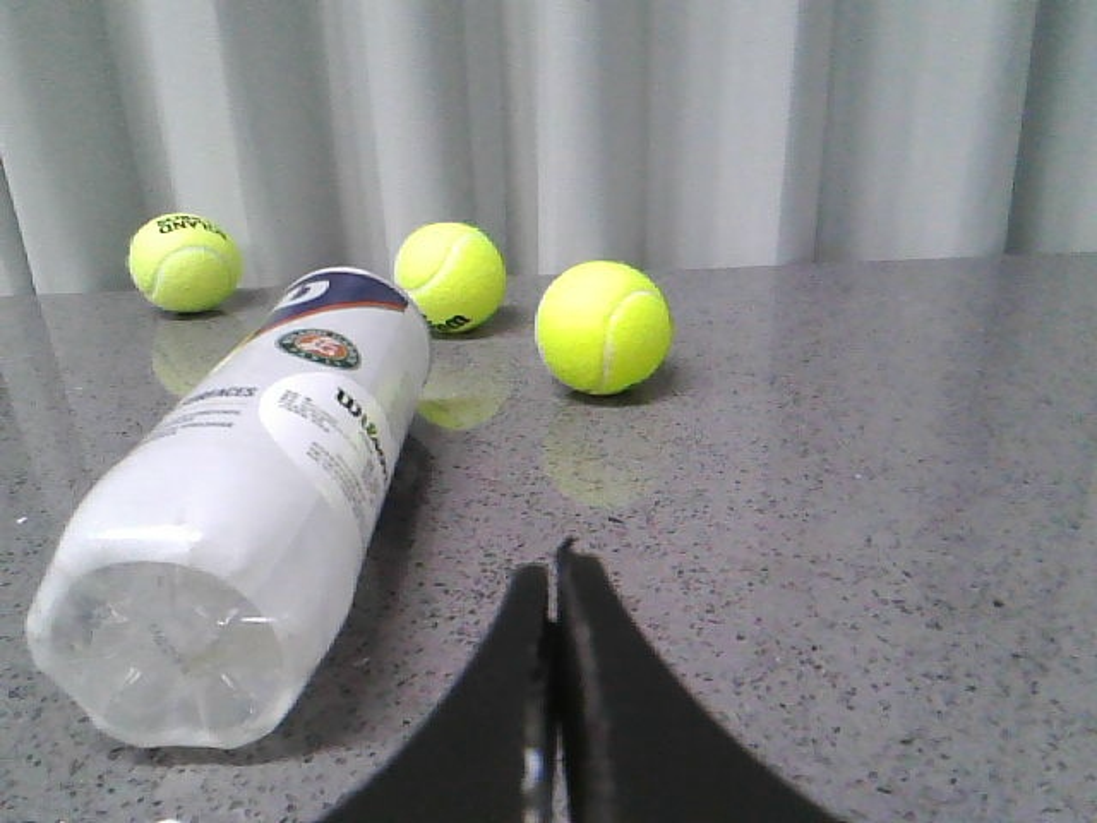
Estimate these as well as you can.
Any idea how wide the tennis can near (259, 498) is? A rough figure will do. 3 in.
